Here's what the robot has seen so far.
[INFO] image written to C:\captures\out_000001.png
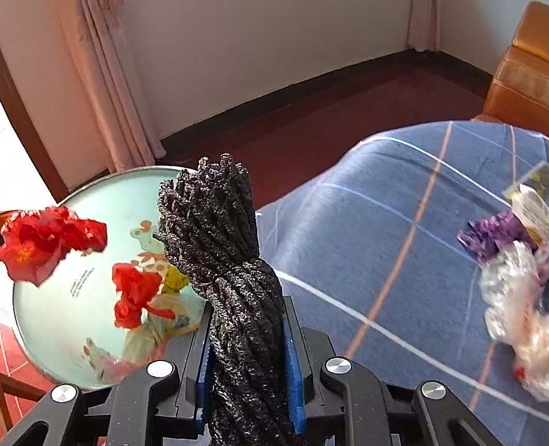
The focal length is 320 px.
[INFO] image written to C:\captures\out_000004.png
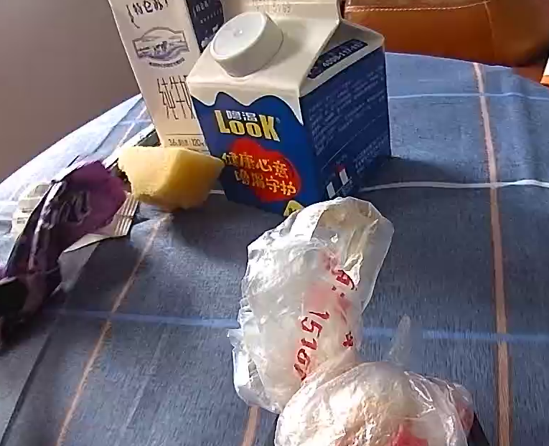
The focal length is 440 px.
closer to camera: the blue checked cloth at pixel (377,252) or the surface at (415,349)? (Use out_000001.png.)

The surface at (415,349).

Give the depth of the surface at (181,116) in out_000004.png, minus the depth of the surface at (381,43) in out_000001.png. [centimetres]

-153.3 centimetres.

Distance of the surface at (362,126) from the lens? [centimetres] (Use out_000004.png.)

21.5 centimetres.

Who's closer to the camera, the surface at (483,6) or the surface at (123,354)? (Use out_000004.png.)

The surface at (123,354).

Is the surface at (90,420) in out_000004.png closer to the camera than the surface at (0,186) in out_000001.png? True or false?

True.

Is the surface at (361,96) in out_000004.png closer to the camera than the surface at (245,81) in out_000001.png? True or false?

True.

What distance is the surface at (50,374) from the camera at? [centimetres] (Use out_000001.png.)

15.7 centimetres.

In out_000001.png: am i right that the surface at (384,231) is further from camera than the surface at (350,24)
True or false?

False.

